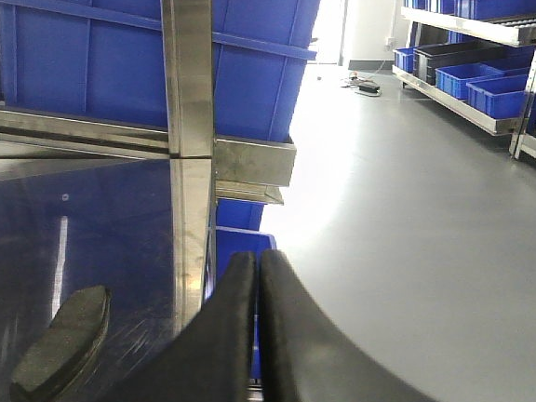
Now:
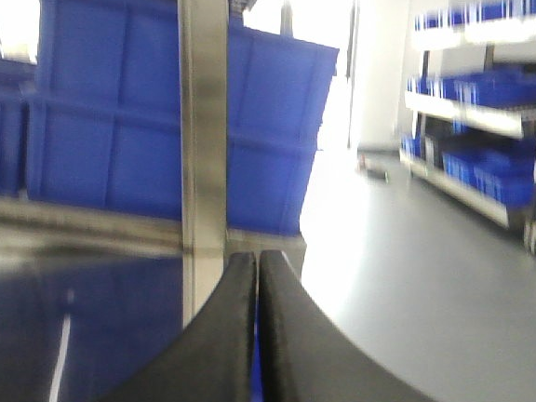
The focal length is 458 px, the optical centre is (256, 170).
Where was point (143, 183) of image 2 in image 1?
[126, 89]
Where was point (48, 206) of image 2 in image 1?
[28, 113]
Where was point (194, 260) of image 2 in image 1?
[181, 166]
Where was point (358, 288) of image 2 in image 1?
[346, 198]
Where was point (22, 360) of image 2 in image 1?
[12, 260]
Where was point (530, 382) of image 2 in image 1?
[506, 281]
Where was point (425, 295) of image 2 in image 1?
[411, 203]
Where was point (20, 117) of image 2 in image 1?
out of view
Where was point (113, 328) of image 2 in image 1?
[102, 230]
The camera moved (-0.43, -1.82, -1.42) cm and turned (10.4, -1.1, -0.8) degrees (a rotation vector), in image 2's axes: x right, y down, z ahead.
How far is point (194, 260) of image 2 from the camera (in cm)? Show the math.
Same point in image 1: (181, 166)
Lens distortion: small
Without the rotation = (181, 166) rotated by (-10.4, 1.1, 0.8) degrees = (188, 249)
Shift in y = 249 − 260 = -11 px
Pixels from centre = 249 − 170 = 79 px
Depth = (focal length × move down − pixels from centre × move ahead) / shift = (458 × (-1.82) − 79 × (-1.42)) / (-11) = (-833.56 − (-112.18)) / (-11) = -721.38 / (-11) = 65.6 cm
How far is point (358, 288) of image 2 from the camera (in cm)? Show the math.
Same point in image 1: (346, 198)
Lens distortion: small
Without the rotation = (346, 198) rotated by (-10.4, 1.1, 0.8) degrees = (357, 285)
Shift in y = 285 − 288 = -3 px, too small to triangulate
Estimated depth ≈ 254.5 cm
